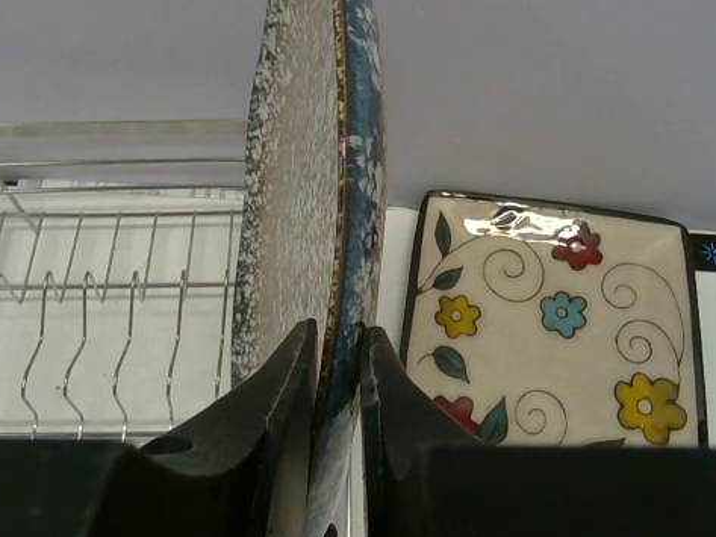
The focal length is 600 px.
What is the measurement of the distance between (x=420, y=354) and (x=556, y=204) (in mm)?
166

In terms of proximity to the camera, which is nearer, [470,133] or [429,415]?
[429,415]

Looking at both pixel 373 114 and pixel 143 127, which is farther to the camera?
pixel 143 127

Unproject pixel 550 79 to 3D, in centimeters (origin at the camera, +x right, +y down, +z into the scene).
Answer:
(11.8, -11.6, 36.3)

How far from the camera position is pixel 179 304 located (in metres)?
0.458

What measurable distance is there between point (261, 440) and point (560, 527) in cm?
5.2

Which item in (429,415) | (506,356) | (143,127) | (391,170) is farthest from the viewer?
(391,170)

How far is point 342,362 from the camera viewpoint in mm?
128

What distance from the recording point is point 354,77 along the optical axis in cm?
12.5

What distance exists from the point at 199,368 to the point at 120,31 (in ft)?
0.765

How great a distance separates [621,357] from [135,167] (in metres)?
0.401

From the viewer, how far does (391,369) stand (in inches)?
4.33

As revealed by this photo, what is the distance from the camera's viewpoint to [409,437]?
79 mm

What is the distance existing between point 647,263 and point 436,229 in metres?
0.165

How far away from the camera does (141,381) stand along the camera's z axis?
435 millimetres

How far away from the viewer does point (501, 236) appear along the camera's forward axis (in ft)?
1.534

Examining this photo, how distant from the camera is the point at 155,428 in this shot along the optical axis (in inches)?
16.58

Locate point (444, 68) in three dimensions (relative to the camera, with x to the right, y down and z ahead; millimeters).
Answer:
(53, -122, 362)

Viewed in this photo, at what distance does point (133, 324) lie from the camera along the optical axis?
454mm

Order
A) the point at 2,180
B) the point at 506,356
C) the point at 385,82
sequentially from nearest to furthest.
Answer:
the point at 385,82, the point at 506,356, the point at 2,180

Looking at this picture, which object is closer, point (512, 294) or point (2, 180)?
point (512, 294)

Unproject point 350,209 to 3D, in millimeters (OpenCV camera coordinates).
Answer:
(-2, -12, 125)

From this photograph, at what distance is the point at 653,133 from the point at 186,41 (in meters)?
0.309
